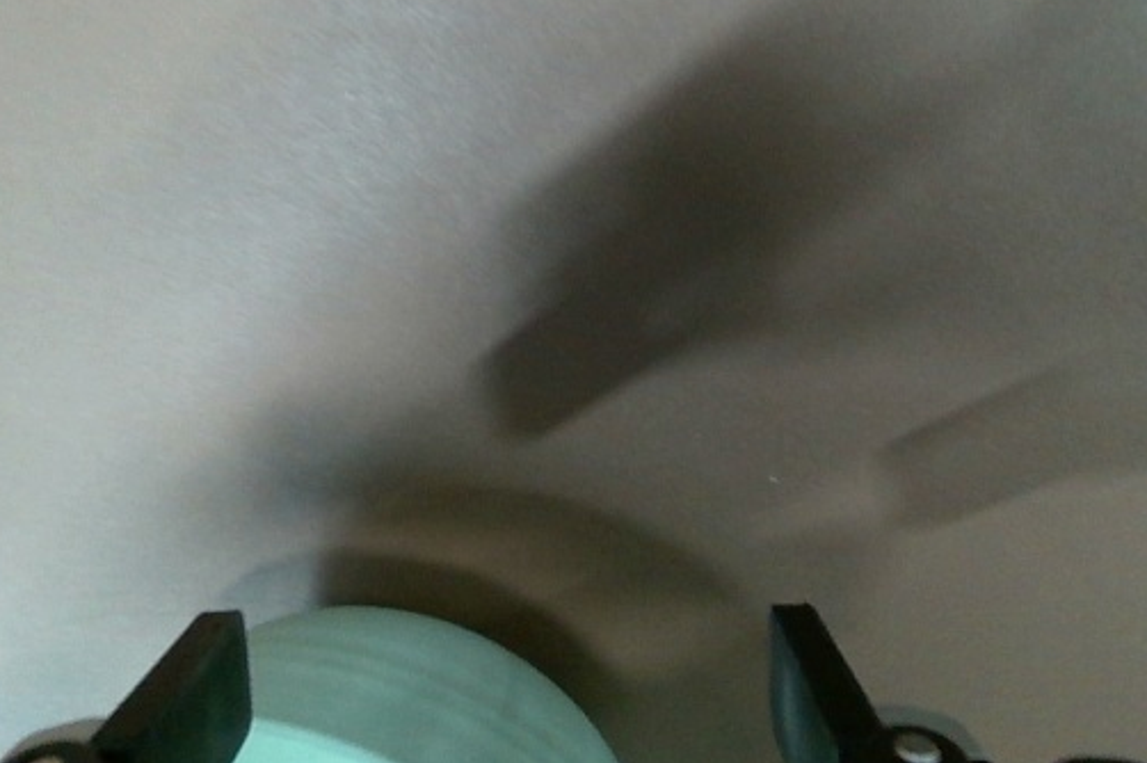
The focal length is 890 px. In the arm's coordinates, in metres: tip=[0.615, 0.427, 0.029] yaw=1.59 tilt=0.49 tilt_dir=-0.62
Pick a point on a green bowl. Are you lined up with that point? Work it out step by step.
Green bowl: pixel (405, 727)
Going straight down, the gripper lands at: (560, 508)
Offset right in the picture ≈ -0.016 m
Offset up in the picture ≈ -0.017 m
Picture right, in the arm's axes = (cos(yaw), sin(yaw)) = (cos(1.59), sin(1.59)) = (-0.019, 1.000)
Picture up, in the arm's axes = (-sin(yaw), cos(yaw)) = (-1.000, -0.019)
Move = offset right * picture right + offset up * picture up = -0.016 * (-0.019, 1.000) + (-0.017) * (-1.000, -0.019) = (0.017, -0.016) m
Target = tip + move = (0.615, 0.427) + (0.017, -0.016) = (0.632, 0.411) m
Length of the move = sqrt(0.017^2 + (-0.016)^2) = 0.023 m
Lined up (within 0.02 m)? 0.023 >= 0.02, so no
